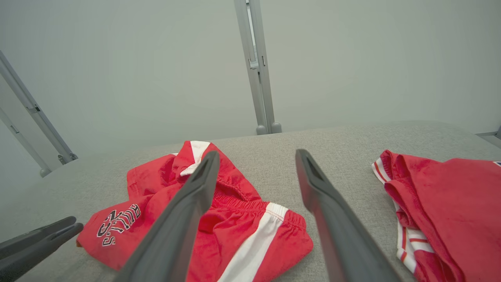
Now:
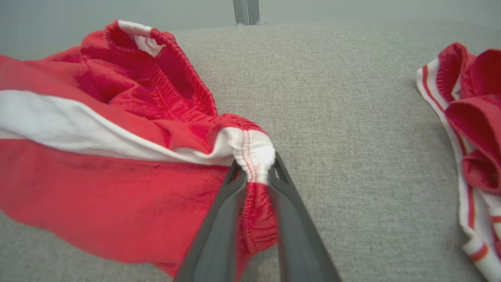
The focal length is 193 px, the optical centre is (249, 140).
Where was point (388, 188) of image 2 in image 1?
hidden
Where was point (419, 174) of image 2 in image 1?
[375, 222]
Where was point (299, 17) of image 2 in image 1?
[303, 119]
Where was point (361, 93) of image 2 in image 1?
[342, 179]
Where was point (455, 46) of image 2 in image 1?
[386, 151]
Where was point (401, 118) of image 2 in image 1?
[365, 192]
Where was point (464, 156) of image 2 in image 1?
[396, 211]
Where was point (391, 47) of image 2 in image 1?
[360, 148]
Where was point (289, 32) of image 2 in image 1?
[297, 141]
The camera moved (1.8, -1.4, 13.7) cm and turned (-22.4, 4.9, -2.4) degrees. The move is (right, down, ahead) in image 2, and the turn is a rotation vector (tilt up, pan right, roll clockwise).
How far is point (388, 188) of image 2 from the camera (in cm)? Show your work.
Match in image 1: hidden, so can't triangulate
Estimated depth ≈ 11.4 cm
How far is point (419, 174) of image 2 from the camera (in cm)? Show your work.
Match in image 1: (375, 222)
Lens distortion: small
With the camera's turn undone = (375, 222) rotated by (22.4, -4.9, 2.4) degrees = (342, 144)
Shift in x = 342 − 419 = -77 px
Pixels from centre = 342 − 249 = 93 px
Depth = (focal length × move right − pixels from centre × move ahead) / shift = (193 × 1.8 − 93 × 13.7) / (-77) = (347.4 − 1274.1) / (-77) = -926.7 / (-77) = 12.0 cm
